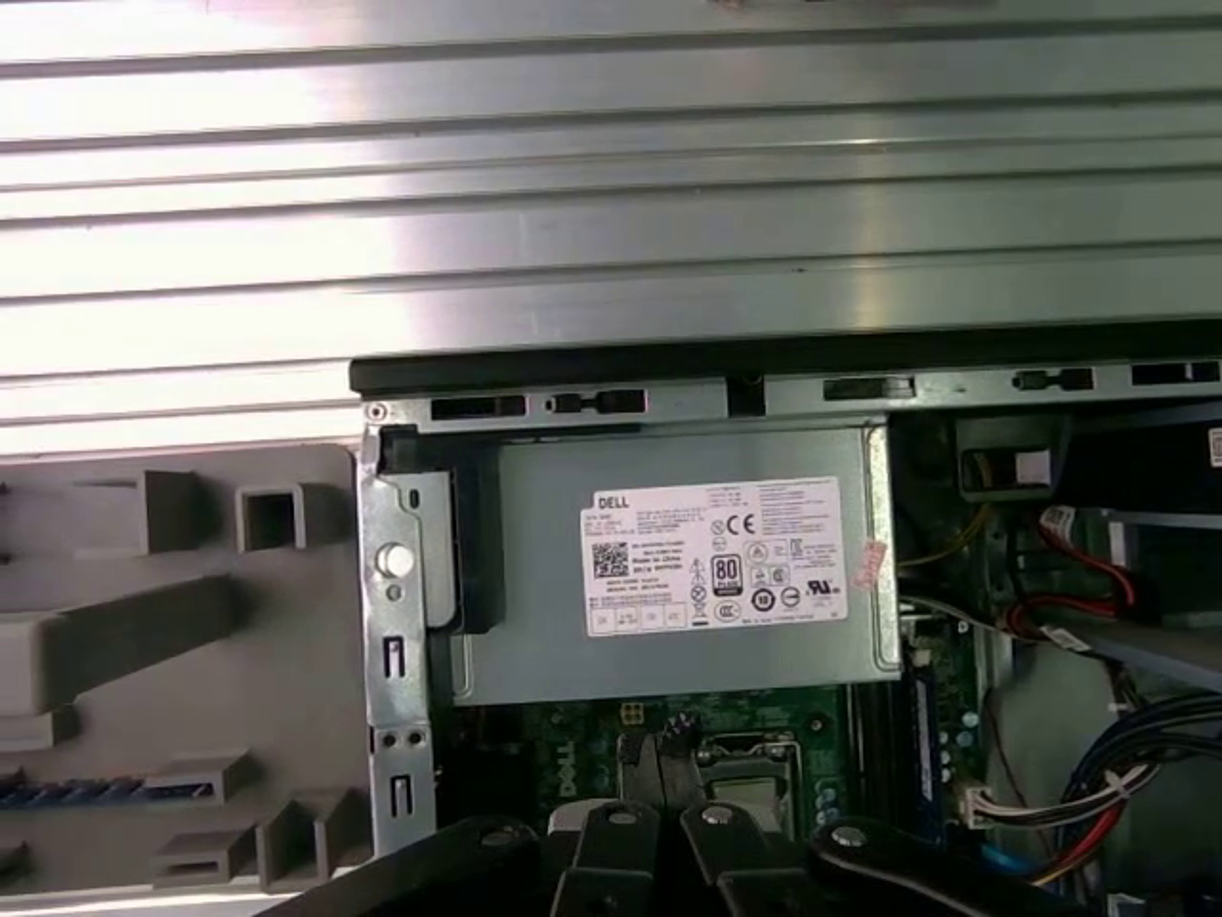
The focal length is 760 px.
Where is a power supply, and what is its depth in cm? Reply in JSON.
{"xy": [669, 574], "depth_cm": 22.3}
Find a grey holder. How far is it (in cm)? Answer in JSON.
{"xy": [174, 631], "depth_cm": 31.9}
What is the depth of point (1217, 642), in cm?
25.9
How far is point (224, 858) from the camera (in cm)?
34.3
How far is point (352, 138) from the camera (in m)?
0.382
